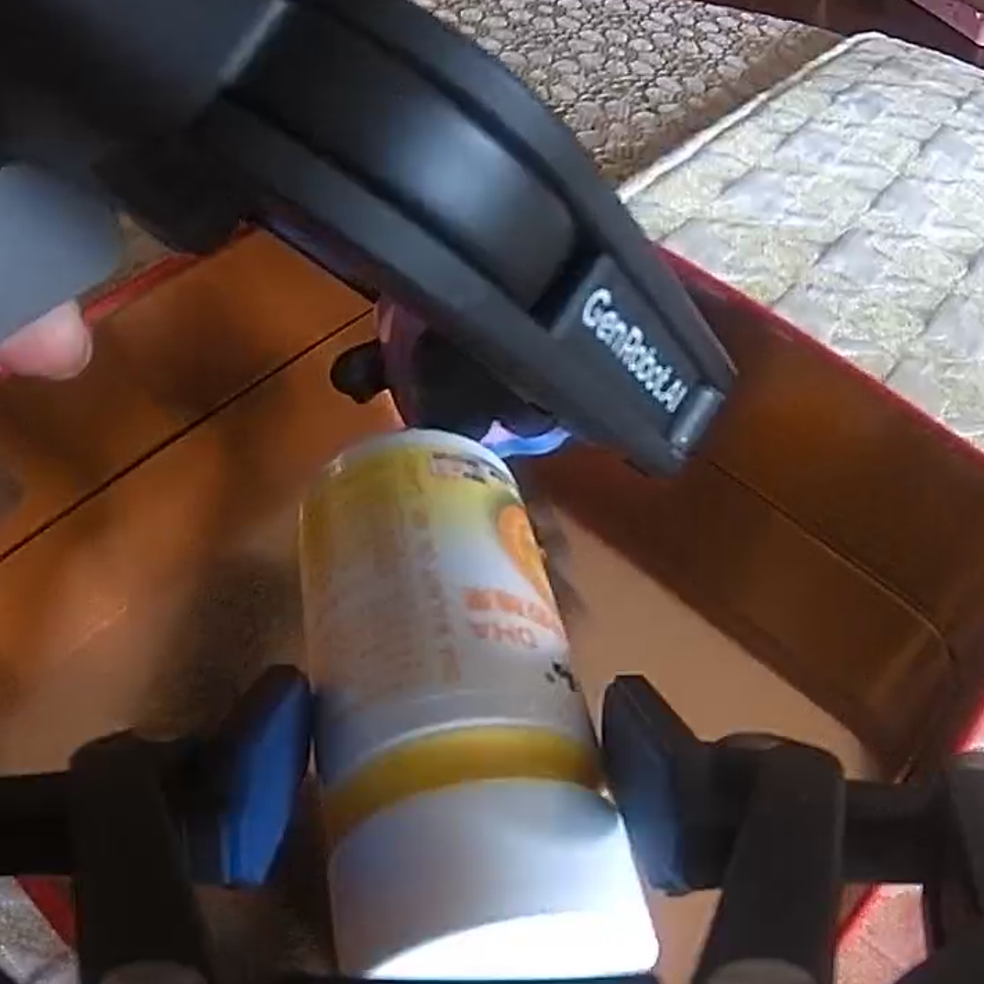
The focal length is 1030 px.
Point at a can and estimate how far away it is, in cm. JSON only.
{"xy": [479, 853], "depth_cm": 11.0}
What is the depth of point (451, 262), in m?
0.09
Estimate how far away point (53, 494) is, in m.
0.23
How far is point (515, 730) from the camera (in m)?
0.12
